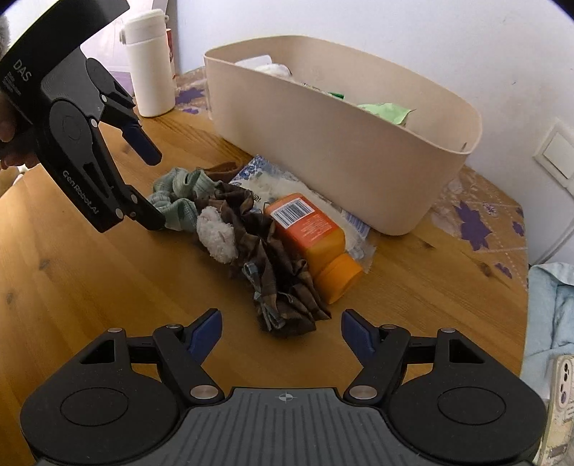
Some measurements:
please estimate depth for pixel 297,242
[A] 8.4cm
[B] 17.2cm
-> B
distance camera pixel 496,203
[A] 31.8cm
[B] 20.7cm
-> A
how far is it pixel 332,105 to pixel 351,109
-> 1.5cm
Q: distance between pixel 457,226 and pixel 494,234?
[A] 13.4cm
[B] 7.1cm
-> B
